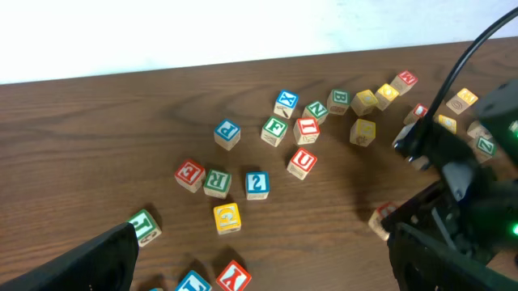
Tell me which way, left or right, the TCP should go for the red-edged block at pixel [189, 175]. Tell me briefly.

Easy: left.

Suppose you drive the end effector forward by 300 millimetres. Would you still come up short of the red-edged block at pixel [189, 175]? Reply YES or NO.

NO

